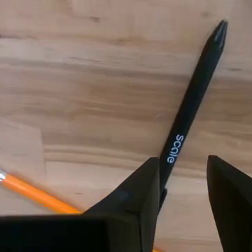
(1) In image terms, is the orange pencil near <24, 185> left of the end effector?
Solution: Yes
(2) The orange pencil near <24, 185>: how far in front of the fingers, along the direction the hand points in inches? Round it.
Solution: About 1 inch
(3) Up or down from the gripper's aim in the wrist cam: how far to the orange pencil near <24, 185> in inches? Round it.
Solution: 1 inch down
